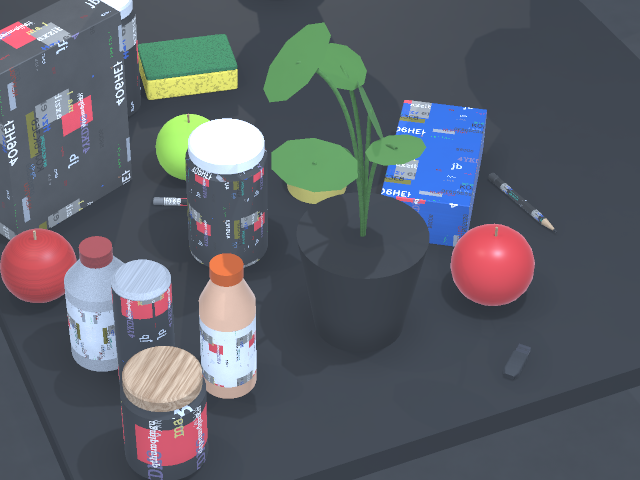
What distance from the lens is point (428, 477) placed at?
239.0 cm

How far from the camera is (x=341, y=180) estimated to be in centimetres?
134.7

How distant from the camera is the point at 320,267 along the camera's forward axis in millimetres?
1493

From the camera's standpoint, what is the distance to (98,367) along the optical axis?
1.54 m

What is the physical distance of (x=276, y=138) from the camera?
1823 mm

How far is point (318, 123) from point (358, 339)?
0.37 metres

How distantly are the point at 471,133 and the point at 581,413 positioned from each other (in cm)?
87.0

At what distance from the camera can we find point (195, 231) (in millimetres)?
1633

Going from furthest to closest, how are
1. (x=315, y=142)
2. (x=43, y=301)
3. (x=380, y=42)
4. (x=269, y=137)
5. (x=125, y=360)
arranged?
(x=380, y=42)
(x=269, y=137)
(x=43, y=301)
(x=125, y=360)
(x=315, y=142)

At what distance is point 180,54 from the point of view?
6.183ft

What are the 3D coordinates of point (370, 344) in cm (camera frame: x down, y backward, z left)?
(9.9, -156.1, -4.8)

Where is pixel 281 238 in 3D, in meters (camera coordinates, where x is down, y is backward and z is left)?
(-0.002, -1.694, 0.040)

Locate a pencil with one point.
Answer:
(520, 201)

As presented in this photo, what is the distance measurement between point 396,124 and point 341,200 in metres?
0.30

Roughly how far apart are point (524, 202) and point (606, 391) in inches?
10.03

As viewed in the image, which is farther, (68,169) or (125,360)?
(68,169)

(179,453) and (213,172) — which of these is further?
(213,172)

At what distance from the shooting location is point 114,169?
1.73m

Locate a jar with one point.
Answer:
(164, 413)
